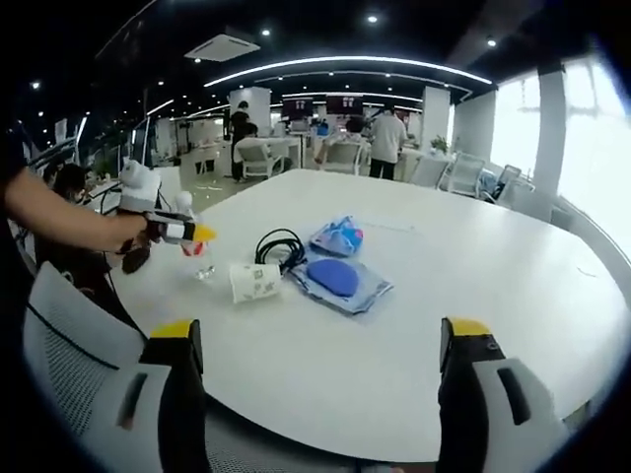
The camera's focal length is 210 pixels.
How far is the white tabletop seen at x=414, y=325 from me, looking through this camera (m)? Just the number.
0.29

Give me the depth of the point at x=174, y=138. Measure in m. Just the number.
4.59

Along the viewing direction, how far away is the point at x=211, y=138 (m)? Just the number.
4.97

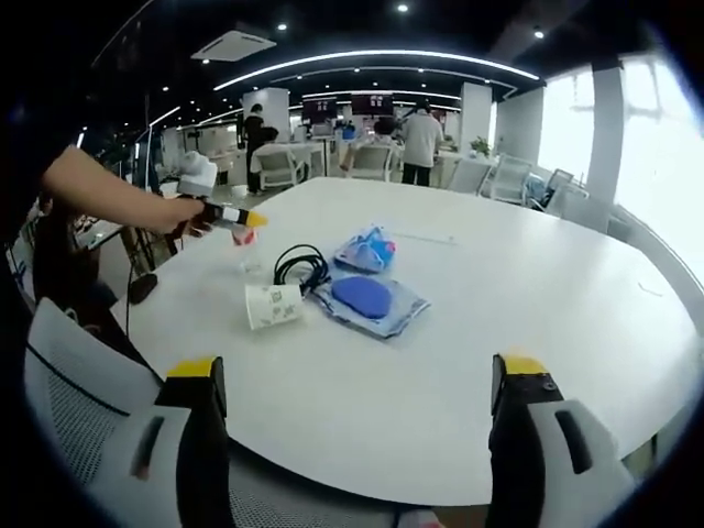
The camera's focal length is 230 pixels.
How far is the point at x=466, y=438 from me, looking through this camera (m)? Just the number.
0.18

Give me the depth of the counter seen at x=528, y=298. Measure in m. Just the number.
0.38

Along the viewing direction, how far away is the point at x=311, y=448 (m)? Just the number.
0.18

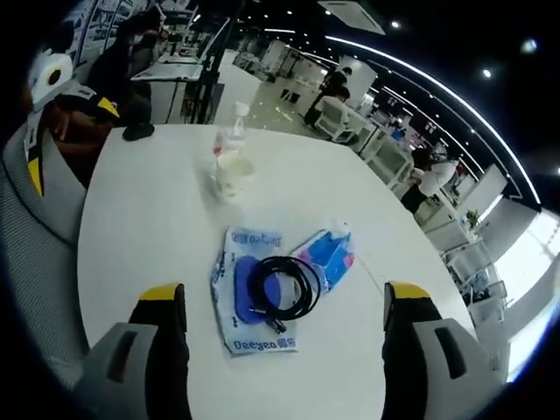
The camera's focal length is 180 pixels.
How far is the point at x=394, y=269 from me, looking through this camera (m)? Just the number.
0.44

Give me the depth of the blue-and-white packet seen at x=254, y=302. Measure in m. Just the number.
0.24

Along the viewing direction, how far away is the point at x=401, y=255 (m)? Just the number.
0.50

